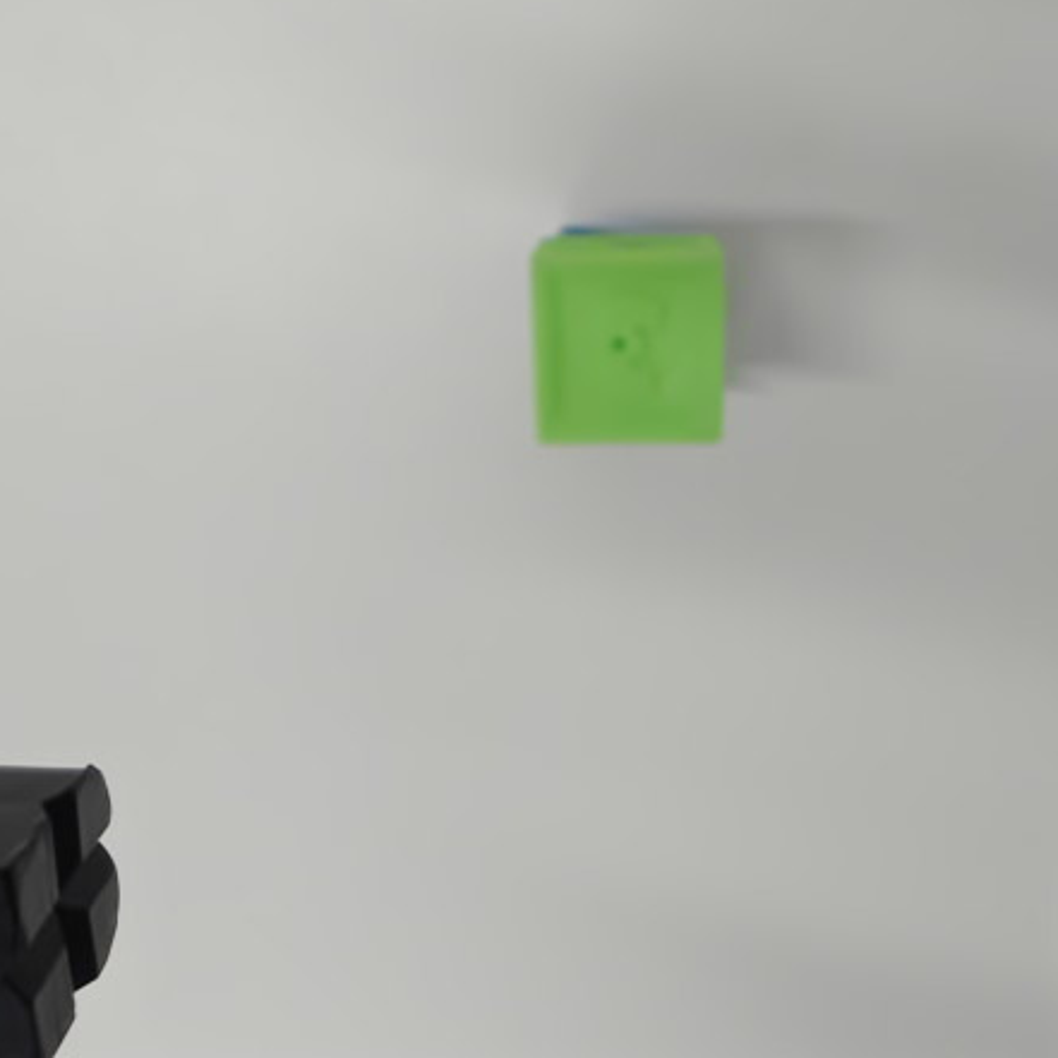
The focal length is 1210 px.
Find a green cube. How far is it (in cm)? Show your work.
Pixel: (629, 303)
Endpoints: (536, 338), (723, 338)
Apparent size = 723 - 536 = 187 px
Physical size ≈ 5.3 cm
Depth = focal length * physical size / apparent size = 1210 * 5.3 / 187 = 34.3 cm
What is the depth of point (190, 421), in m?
0.461
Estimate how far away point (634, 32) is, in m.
0.419
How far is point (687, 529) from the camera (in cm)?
46.9
